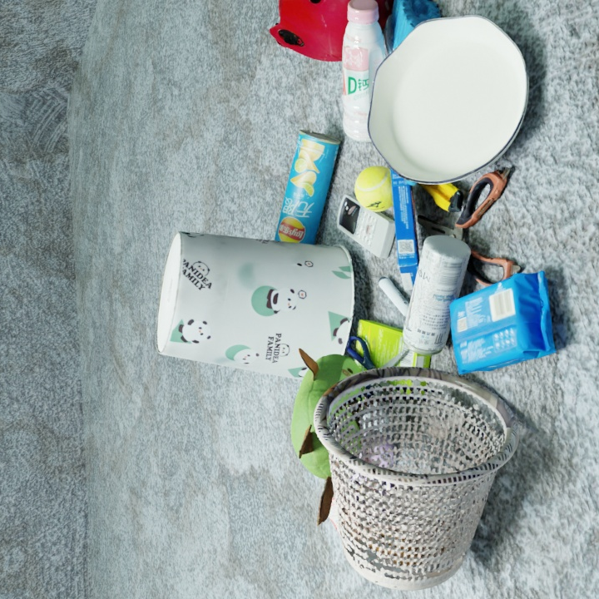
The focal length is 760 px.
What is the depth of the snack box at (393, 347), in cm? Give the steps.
Opposite edges: (361, 338), (432, 356)
Physical span ≈ 10.3 cm
Span in the image = √((432 − 361)² + (356 − 338)²) = 73 px
Depth = focal length × physical span ÷ span in the image = 760 × 10.3 ÷ 73 = 107.2 cm
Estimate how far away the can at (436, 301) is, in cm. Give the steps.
Opposite edges: (450, 235), (419, 353)
Physical span ≈ 15.1 cm
Span in the image = √((450 − 419)² + (353 − 235)²) = 122 px
Depth = focal length × physical span ÷ span in the image = 760 × 15.1 ÷ 122 = 94.1 cm
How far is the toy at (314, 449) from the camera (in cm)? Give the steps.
Opposite edges: (341, 355), (317, 524)
Physical span ≈ 22.3 cm
Span in the image = √((341 − 317)² + (524 − 355)²) = 171 px
Depth = focal length × physical span ÷ span in the image = 760 × 22.3 ÷ 171 = 99.1 cm
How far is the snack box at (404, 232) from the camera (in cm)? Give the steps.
Opposite edges: (403, 177), (409, 293)
Physical span ≈ 15.3 cm
Span in the image = √((409 − 403)² + (293 − 177)²) = 116 px
Depth = focal length × physical span ÷ span in the image = 760 × 15.3 ÷ 116 = 100.2 cm
